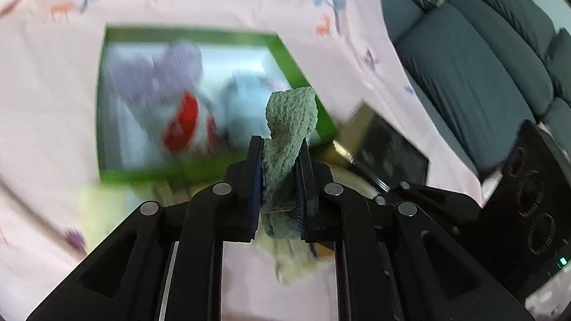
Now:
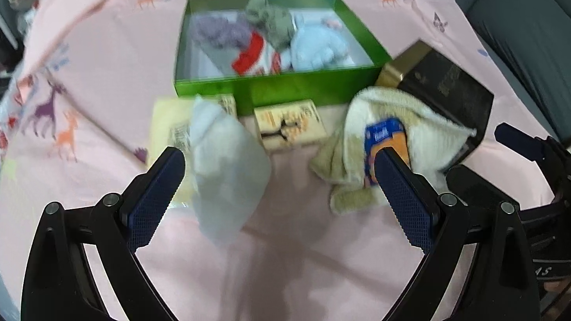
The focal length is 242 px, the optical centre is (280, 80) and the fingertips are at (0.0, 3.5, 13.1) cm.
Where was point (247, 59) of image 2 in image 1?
[180, 132]
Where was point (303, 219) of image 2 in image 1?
[255, 296]
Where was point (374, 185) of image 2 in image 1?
[318, 257]
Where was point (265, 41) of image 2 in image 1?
[199, 105]
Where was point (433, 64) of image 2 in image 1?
[378, 136]
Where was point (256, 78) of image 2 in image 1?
[192, 163]
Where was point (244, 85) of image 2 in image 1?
[179, 173]
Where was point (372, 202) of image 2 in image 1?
[317, 271]
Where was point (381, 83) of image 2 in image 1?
[326, 160]
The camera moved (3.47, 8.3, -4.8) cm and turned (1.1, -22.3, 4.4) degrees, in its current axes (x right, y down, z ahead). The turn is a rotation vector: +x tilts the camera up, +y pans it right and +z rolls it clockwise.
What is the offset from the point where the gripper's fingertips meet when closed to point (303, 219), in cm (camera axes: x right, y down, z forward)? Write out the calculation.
Match in image 1: (255, 296)
Lens distortion: too large to triangulate
Estimated depth ≈ 20.9 cm
Right of the camera ≈ 2.2 cm
Down from the camera ≈ 13.7 cm
Offset = (right, down, depth) - fingertips = (2.2, 13.7, 20.9) - (0.0, 3.5, 13.1) = (2.2, 10.2, 7.8) cm
Between the fingers? no
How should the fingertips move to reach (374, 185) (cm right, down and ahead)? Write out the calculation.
Match in image 1: (318, 257)
Lens distortion: too large to triangulate
Estimated depth ≈ 22.2 cm
Right of the camera ≈ 9.8 cm
Down from the camera ≈ 11.0 cm
Offset = (right, down, depth) - fingertips = (9.8, 11.0, 22.2) - (0.0, 3.5, 13.1) = (9.8, 7.5, 9.1) cm
Between the fingers? no
